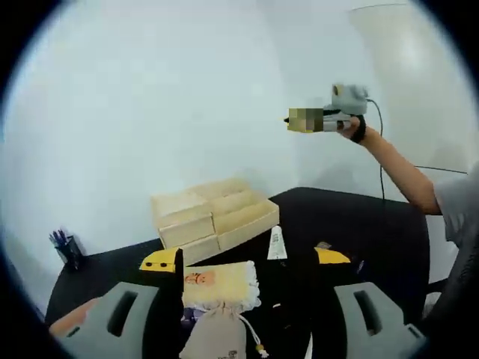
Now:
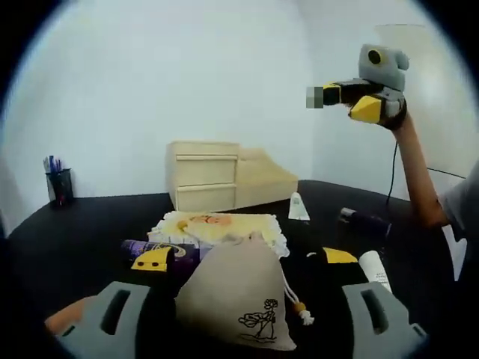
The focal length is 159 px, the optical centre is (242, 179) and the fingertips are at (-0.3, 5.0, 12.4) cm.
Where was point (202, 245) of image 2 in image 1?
[195, 307]
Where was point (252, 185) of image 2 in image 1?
[233, 229]
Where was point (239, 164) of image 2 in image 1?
[219, 205]
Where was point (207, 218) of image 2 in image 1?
[197, 277]
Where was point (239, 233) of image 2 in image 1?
[222, 293]
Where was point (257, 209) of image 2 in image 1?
[240, 251]
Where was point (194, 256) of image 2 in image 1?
[190, 318]
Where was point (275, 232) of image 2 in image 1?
[251, 286]
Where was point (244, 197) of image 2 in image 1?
[228, 239]
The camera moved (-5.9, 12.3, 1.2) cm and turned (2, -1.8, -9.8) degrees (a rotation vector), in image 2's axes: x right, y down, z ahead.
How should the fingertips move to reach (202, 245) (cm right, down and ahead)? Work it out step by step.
In image 1: (195, 307)
Lens distortion: too large to triangulate
Estimated depth ≈ 16.9 cm
Right of the camera ≈ -4.6 cm
Down from the camera ≈ 7.7 cm
From the fingertips = (right, down, depth) − fingertips = (-4.6, 7.7, 16.9) − (-0.3, 5.0, 12.4) = (-4.3, 2.7, 4.5) cm
Between the fingers? no
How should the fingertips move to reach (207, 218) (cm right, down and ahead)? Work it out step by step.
In image 1: (197, 277)
Lens distortion: too large to triangulate
Estimated depth ≈ 24.3 cm
Right of the camera ≈ -5.5 cm
Down from the camera ≈ 6.3 cm
From the fingertips = (right, down, depth) − fingertips = (-5.5, 6.3, 24.3) − (-0.3, 5.0, 12.4) = (-5.2, 1.3, 11.9) cm
Between the fingers? no
